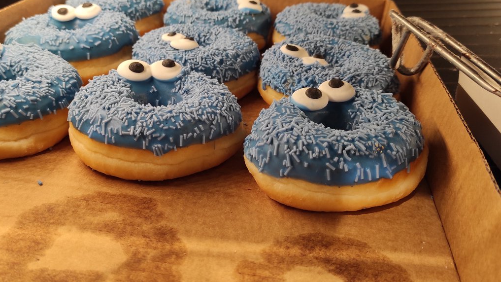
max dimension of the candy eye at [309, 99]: 2 cm.
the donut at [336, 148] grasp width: 8 cm.
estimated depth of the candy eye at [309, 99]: 28 cm.
